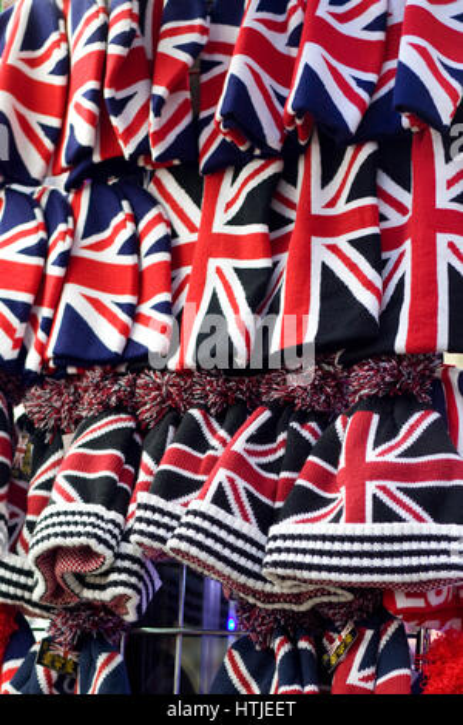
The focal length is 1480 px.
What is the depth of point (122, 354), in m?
1.735
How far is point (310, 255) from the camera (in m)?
1.621
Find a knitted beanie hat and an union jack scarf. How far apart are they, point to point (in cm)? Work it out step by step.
Knitted beanie hat: at (249, 508), depth ≈ 155.7 cm
Union jack scarf: at (324, 249), depth ≈ 162.3 cm
Difference across the image ≈ 29.0 cm
Depth difference = 162.3 - 155.7 = 6.6 cm
Straight-line distance = sqrt(difference across the image^2 + depth difference^2) = sqrt(29.0^2 + 6.6^2) = 29.7 cm
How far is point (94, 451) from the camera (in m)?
1.700
